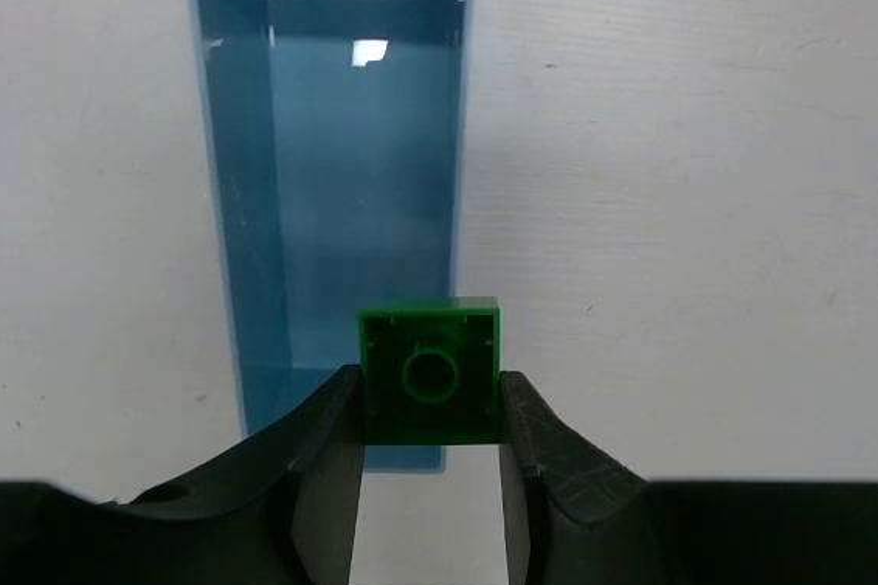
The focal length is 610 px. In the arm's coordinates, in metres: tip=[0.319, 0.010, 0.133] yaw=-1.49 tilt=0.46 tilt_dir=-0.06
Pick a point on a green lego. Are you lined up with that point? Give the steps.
Green lego: at (430, 363)
Spot straight below the gripper: (433, 383)
Offset right in the picture: about -0.001 m
Offset up in the picture: about 0.008 m
Picture right, in the arm's axes = (cos(yaw), sin(yaw)) = (cos(-1.49), sin(-1.49)) = (0.081, -0.997)
Picture up, in the arm's axes = (-sin(yaw), cos(yaw)) = (0.997, 0.081)
Move = offset right * picture right + offset up * picture up = -0.001 * (0.081, -0.997) + 0.008 * (0.997, 0.081) = (0.008, 0.002) m
New position = tip + move = (0.319, 0.010) + (0.008, 0.002) = (0.327, 0.012) m
Length of the move = sqrt(0.008^2 + 0.002^2) = 0.008 m
Lined up (within 0.02 m)? 0.008 < 0.02, so yes
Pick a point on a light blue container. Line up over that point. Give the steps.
Light blue container: at (334, 75)
Spot straight below the gripper: (433, 383)
Offset right in the picture: about -0.034 m
Offset up in the picture: about 0.065 m
Picture right, in the arm's axes = (cos(yaw), sin(yaw)) = (cos(-1.49), sin(-1.49)) = (0.081, -0.997)
Picture up, in the arm's axes = (-sin(yaw), cos(yaw)) = (0.997, 0.081)
Move = offset right * picture right + offset up * picture up = -0.034 * (0.081, -0.997) + 0.065 * (0.997, 0.081) = (0.062, 0.039) m
New position = tip + move = (0.319, 0.010) + (0.062, 0.039) = (0.381, 0.049) m
Length of the move = sqrt(0.062^2 + 0.039^2) = 0.073 m
Lined up before the move (within 0.02 m)? 0.073 >= 0.02, so no
